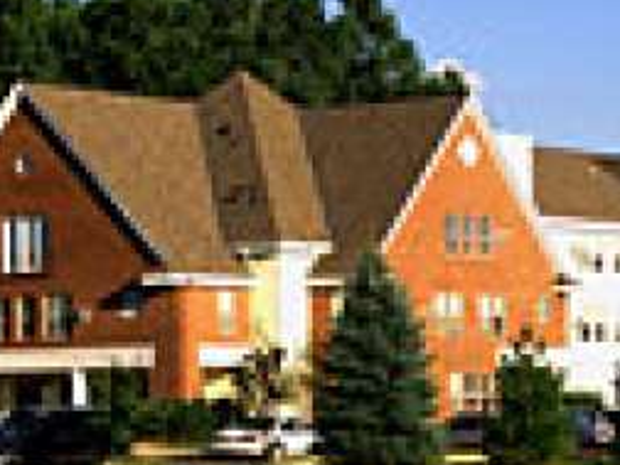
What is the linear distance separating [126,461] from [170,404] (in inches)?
403

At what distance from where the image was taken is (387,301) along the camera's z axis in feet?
189

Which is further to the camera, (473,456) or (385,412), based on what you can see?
(473,456)

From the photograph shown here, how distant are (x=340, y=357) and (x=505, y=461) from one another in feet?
13.5

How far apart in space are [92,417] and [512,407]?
11357 millimetres

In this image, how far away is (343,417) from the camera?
5608cm

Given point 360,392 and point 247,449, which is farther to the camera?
point 247,449

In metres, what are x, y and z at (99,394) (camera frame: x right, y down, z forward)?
(-6.20, 4.79, 79.19)

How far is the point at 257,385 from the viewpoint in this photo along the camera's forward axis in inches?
3098

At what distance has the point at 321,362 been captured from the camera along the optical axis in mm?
57925

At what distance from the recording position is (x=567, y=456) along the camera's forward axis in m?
56.7

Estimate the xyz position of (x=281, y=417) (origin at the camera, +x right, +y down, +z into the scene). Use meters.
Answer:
(-0.80, 5.20, 75.76)

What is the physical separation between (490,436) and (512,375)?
1372 mm

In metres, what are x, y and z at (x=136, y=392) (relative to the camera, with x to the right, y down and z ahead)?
(-5.09, 4.70, 78.89)

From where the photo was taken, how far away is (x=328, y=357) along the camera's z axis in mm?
57178

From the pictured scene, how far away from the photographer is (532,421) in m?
55.8

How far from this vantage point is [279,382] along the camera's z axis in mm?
78334

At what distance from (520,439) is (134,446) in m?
18.1

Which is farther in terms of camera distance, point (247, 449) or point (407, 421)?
point (247, 449)

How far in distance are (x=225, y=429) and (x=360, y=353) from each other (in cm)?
1787

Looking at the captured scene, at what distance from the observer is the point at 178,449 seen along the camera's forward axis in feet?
237
